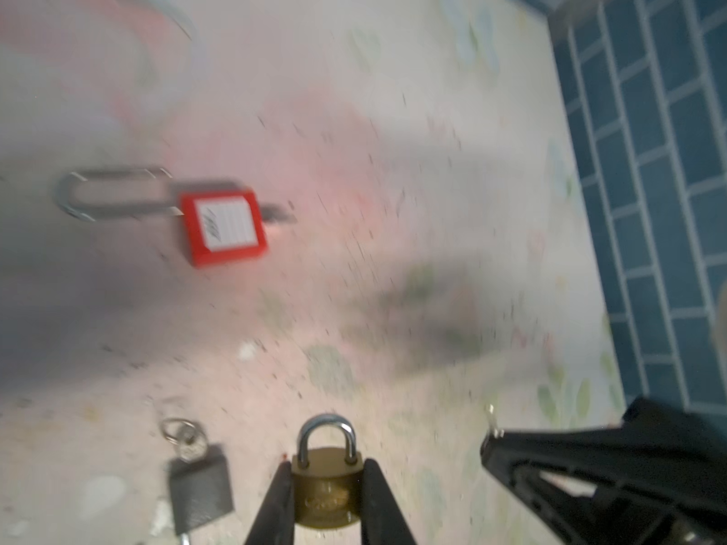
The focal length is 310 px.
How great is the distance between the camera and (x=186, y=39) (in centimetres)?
21.1

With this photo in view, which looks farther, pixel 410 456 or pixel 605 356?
pixel 605 356

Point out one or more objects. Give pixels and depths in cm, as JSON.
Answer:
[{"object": "brass padlock", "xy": [327, 493], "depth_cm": 7.7}]

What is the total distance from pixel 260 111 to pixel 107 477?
0.24 metres

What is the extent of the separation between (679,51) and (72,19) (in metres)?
0.69

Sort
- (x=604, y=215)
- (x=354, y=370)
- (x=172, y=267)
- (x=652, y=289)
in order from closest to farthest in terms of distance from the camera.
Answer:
(x=172, y=267)
(x=354, y=370)
(x=652, y=289)
(x=604, y=215)

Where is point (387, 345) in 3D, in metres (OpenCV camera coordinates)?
(0.019, 0.059, 0.260)

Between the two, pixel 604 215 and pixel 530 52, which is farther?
pixel 604 215

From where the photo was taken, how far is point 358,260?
0.851ft

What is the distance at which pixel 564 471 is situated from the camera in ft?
0.46

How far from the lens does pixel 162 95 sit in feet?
0.64

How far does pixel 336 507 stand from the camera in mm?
78

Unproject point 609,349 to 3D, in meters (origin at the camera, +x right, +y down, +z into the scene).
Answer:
(0.357, 0.109, 0.493)

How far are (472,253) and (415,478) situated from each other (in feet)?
0.71

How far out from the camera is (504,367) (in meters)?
0.34

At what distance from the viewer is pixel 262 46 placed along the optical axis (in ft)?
0.81

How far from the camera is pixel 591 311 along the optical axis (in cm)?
48.3

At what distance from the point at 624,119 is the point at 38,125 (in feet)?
2.32
